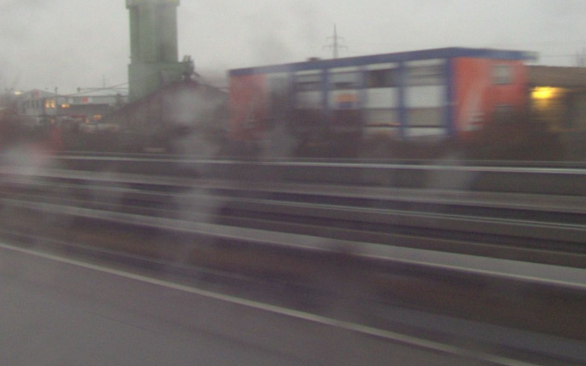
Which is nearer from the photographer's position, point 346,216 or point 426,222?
point 426,222

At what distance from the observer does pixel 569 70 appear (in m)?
19.1

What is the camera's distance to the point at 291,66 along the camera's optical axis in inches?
2206

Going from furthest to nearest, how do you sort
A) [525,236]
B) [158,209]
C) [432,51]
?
[432,51] → [158,209] → [525,236]

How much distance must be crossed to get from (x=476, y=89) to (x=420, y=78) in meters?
4.02

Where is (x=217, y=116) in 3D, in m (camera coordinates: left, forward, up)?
(3.27, 26.78, 2.82)

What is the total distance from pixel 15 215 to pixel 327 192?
6703mm

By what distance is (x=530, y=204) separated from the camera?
234 inches

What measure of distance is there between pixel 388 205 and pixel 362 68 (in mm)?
44296

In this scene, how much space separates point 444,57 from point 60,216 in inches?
1487

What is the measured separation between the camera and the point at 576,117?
19.2m

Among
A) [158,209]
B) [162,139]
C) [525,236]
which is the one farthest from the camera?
[162,139]

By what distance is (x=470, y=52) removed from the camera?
1786 inches

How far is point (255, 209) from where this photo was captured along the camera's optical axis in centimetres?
717

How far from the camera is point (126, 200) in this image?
28.3 feet

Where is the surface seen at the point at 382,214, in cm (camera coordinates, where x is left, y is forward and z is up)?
(-86, 625, -29)

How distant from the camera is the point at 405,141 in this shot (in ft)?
75.5

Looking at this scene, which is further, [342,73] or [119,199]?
[342,73]

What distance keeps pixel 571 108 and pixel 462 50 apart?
26.6 meters

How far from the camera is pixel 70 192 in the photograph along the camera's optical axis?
934cm

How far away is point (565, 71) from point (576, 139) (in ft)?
6.56

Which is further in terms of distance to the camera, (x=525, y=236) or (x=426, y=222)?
(x=426, y=222)

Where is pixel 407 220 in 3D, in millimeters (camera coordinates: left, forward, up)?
(-1064, 6083, -331)
